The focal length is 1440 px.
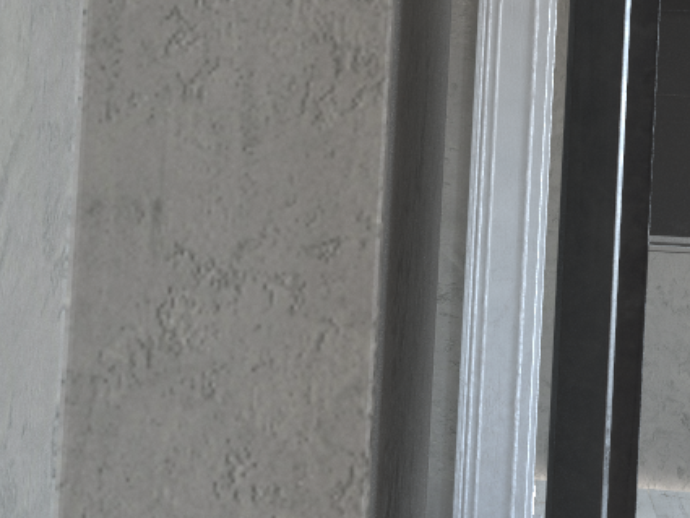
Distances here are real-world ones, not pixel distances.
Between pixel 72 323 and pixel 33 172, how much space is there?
12 centimetres

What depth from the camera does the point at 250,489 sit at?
0.90 meters

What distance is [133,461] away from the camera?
35.7 inches

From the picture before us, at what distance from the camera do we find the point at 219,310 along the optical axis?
895mm

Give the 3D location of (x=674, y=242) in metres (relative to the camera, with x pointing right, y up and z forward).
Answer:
(0.18, 0.01, 0.79)

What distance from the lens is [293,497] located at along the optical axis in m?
0.89

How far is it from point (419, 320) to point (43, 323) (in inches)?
14.9

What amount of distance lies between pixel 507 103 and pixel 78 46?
3030 mm

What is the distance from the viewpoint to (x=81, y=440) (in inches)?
35.9

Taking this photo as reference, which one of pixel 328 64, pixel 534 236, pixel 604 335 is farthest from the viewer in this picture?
pixel 534 236

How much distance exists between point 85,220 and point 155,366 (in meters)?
0.10

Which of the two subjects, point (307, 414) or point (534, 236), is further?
point (534, 236)

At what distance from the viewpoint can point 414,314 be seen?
1.12 m

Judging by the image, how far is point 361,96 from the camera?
0.88 meters

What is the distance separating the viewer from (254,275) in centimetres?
89

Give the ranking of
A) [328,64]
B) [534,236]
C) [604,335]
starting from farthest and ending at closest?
[534,236]
[328,64]
[604,335]

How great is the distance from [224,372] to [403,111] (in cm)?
21

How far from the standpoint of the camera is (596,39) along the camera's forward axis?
2.61 feet

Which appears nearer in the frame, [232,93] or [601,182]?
[601,182]

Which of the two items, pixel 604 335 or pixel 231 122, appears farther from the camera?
pixel 231 122

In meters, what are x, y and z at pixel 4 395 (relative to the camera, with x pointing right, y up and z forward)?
(-0.19, -0.08, 0.82)

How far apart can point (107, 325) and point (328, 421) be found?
0.15m

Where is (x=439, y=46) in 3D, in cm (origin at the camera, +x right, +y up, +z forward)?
(8, 18, 121)
